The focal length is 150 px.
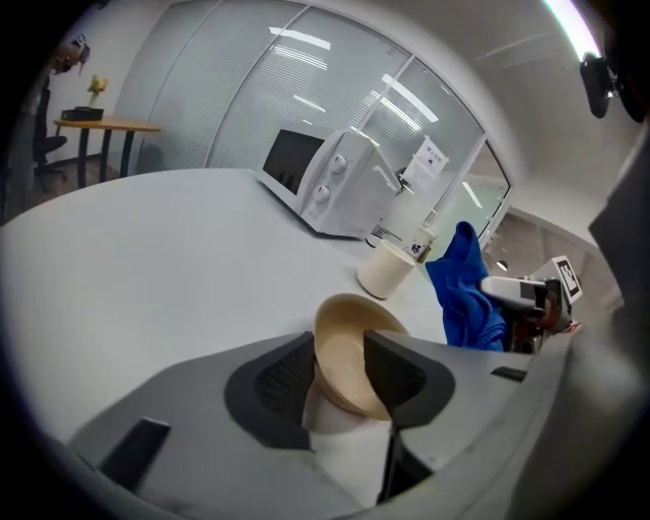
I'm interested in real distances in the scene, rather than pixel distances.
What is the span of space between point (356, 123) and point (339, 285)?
132.1cm

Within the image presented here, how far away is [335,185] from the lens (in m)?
0.315

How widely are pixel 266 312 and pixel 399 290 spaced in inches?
12.86

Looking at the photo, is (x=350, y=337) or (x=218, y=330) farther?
(x=350, y=337)

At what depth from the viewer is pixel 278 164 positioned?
0.433 m

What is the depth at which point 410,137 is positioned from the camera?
999mm

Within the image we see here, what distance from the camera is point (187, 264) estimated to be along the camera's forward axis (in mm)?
139

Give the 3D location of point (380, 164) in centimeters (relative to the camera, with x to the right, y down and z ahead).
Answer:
(12.1, -23.7, 32.9)

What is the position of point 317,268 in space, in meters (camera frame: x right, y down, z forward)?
(-0.023, 0.014, 0.265)

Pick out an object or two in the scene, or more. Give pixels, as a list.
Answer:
- paper sheet (430, 156)

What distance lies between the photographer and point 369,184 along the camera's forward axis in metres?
0.352

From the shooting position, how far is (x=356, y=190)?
0.340 m

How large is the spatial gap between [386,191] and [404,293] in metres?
0.304

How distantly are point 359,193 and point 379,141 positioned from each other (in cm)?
109.8

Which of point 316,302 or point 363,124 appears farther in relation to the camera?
point 363,124

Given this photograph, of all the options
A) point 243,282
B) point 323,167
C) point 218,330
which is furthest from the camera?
point 323,167

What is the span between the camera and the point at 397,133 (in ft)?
3.242

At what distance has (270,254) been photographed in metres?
0.235
